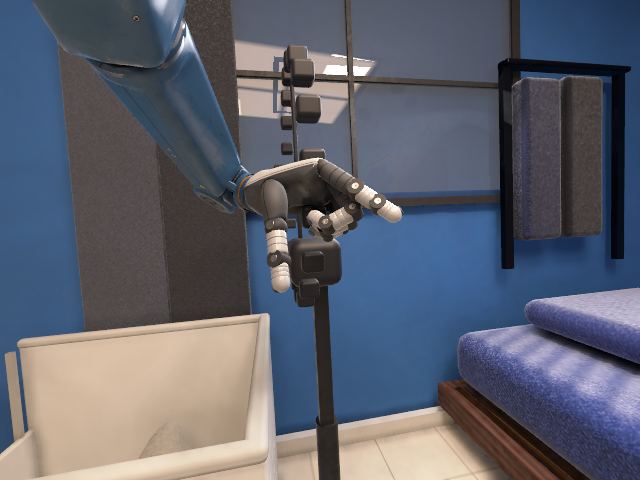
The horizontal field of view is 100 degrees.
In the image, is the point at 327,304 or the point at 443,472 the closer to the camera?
the point at 327,304

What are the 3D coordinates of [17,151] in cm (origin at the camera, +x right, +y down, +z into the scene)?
(-123.7, -36.2, 110.9)

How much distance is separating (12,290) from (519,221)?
2.366 meters

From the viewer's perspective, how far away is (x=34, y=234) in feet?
3.713

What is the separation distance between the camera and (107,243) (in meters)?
1.119

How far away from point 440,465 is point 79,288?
175.3cm

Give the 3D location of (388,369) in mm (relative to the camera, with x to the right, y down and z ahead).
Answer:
(365, 689, 1444)

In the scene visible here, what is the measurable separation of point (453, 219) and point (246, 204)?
1334 mm

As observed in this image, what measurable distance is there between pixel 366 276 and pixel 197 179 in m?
1.115

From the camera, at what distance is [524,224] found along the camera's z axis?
4.610ft

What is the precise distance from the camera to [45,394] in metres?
1.009

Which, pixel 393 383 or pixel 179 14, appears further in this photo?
pixel 393 383

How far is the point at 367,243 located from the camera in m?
1.395

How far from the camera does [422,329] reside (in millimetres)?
1471

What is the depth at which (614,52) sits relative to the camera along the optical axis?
1624 mm

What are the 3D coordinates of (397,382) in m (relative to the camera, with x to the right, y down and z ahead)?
(0.416, 0.765, 1.457)

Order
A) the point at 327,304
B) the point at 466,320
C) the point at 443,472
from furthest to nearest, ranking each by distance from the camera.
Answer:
the point at 466,320, the point at 443,472, the point at 327,304

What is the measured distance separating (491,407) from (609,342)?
53.6 centimetres

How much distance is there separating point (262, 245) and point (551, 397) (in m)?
1.221

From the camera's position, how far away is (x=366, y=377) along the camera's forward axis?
1.424 meters

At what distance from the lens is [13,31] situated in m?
1.091

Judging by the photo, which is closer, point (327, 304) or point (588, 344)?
point (327, 304)

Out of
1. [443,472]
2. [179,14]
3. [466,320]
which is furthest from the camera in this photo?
[466,320]
